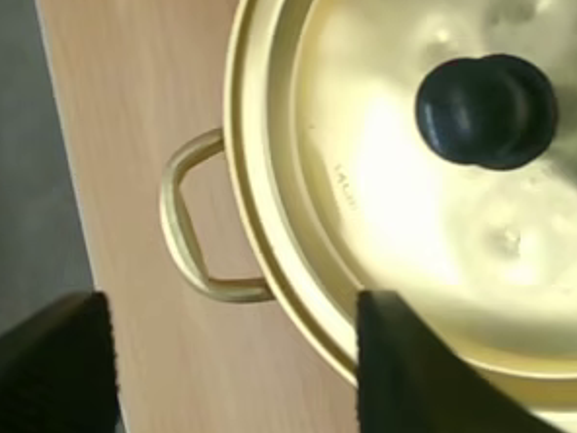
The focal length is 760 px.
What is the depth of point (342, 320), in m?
0.21
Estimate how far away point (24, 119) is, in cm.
143.0
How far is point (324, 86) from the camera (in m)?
0.23
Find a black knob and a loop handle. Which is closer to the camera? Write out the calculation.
Black knob: pixel (486, 112), depth ≈ 16.1 cm
Loop handle: pixel (182, 221), depth ≈ 22.8 cm
Depths: 16.1 < 22.8
Closer to the camera: black knob
